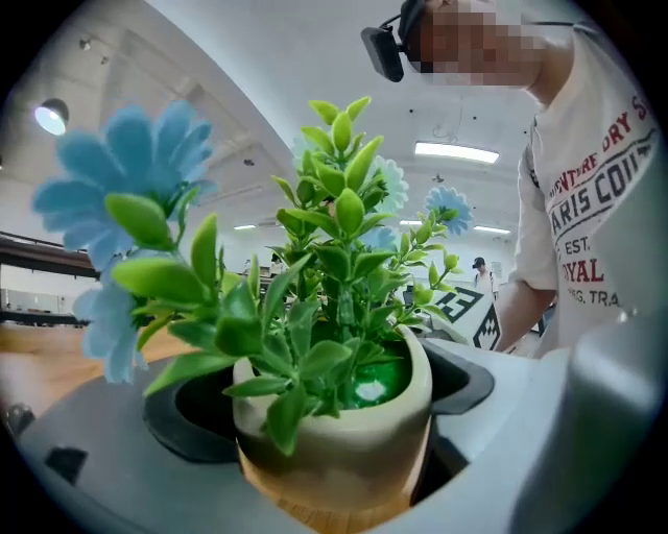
In this picture, how far from the camera is pixel (462, 177)?

About 215 centimeters.

Say the depth of pixel (416, 161).

About 216 centimeters.

distance from pixel (261, 178) to pixel (462, 177)?

About 428 centimeters.

Is pixel (261, 178) nearer than 700 centimeters to the camera or not?

Yep.

How much distance separates the camera from pixel (407, 152)?

About 205 centimeters.

Depth estimate for pixel (213, 142), please.

About 215 centimeters.

